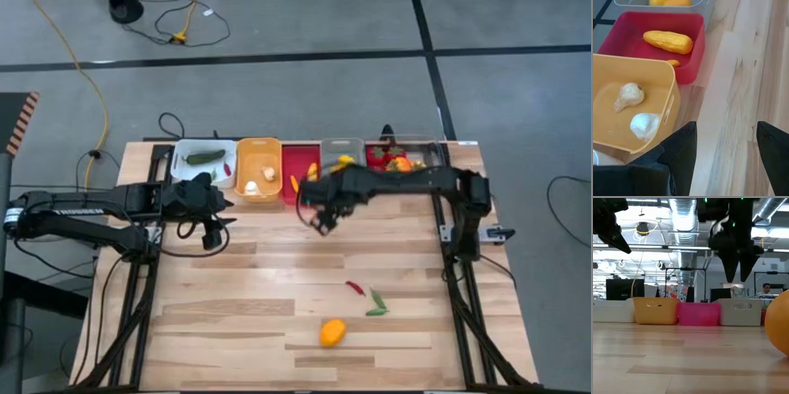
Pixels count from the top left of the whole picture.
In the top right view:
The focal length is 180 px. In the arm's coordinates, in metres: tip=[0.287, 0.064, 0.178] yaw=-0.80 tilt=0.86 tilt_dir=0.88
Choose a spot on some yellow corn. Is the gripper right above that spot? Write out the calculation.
Yellow corn: pixel (668, 41)
Where the gripper would land: (732, 170)
Gap right in the image ≈ -0.115 m
Gap up in the image ≈ 0.238 m
Image right, in the arm's axes = (cos(yaw), sin(yaw)) = (cos(-0.80), sin(-0.80)) = (0.697, -0.717)
Image up, in the arm's axes = (-sin(yaw), cos(yaw)) = (0.717, 0.697)
Move = gap right × image right + gap up × image up = -0.115 × (0.697, -0.717) + 0.238 × (0.717, 0.697) = (0.090, 0.248) m
New position = tip + move = (0.287, 0.064) + (0.090, 0.248) = (0.377, 0.312) m
Length of the move = √(0.090² + 0.248²) = 0.264 m
Lined up (within 0.02 m)? 0.264 ≥ 0.02, so no
